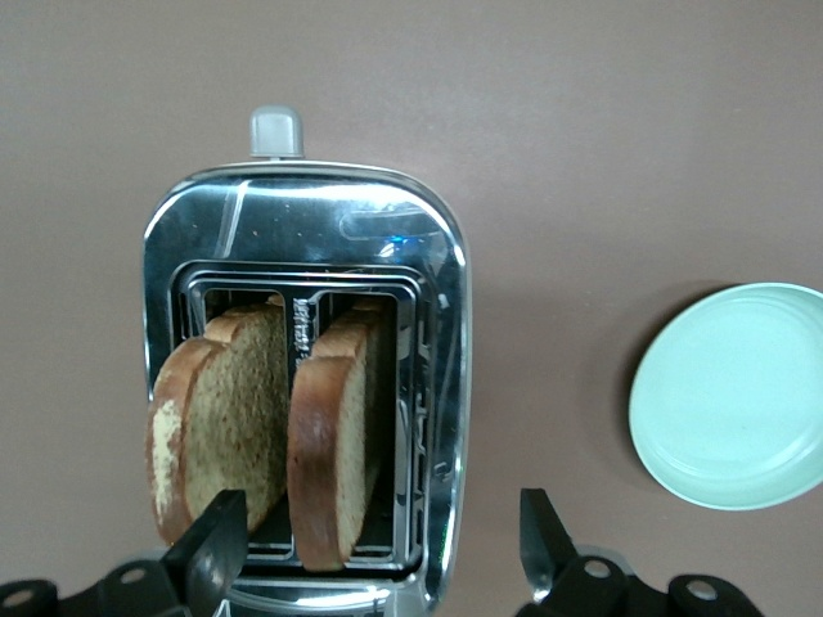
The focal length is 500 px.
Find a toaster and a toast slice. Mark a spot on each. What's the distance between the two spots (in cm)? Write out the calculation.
Toaster: pixel (315, 234), depth ≈ 21.5 cm
Toast slice: pixel (341, 414), depth ≈ 19.9 cm
Gap across the image ≈ 7.6 cm
Depth gap = 21.5 - 19.9 = 1.6 cm
Distance = sqrt(gap across the image^2 + depth gap^2) = sqrt(7.6^2 + 1.6^2) = 7.8 cm
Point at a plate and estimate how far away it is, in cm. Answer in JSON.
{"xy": [727, 388], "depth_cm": 42.0}
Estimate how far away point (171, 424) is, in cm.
18.9
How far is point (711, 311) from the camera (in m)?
0.404
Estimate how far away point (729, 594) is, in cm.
9.5
